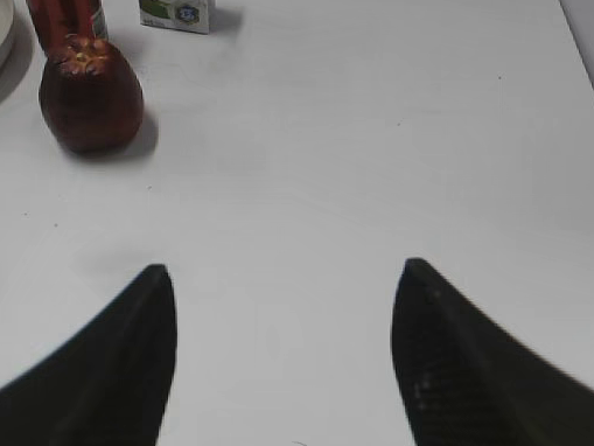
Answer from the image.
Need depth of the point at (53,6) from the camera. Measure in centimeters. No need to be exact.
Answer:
38 centimeters
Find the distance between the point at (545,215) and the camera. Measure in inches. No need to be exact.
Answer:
15 inches
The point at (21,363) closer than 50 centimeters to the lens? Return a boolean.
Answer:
true
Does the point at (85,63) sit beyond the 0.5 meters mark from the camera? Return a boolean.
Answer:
false
